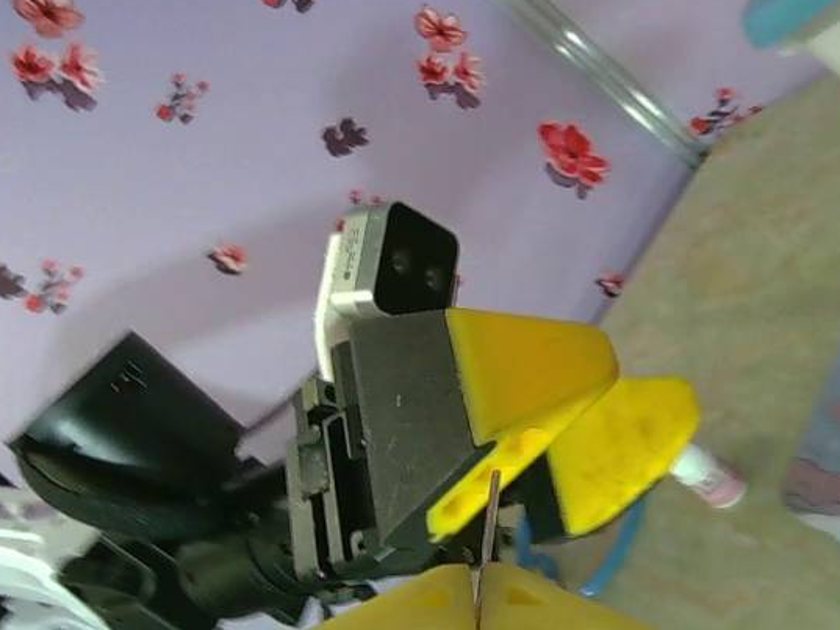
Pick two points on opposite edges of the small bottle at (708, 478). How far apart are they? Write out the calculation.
Real size ~ 2.4 cm
Edge pixels: (698, 493), (720, 463)
Size in the image = sqrt((720 - 698)**2 + (493 - 463)**2) = 37 px
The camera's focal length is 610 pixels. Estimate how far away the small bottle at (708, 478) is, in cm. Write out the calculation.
Depth = focal length * real size / size in the image = 610 * 2.4 / 37 = 39.6 cm
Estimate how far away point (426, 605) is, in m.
0.078
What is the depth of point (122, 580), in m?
0.259
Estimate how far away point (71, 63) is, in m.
0.692
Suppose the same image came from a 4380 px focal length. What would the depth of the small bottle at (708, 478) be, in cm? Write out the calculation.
Depth = focal length * real size / size in the image = 4380 * 2.4 / 37 = 284.1 cm
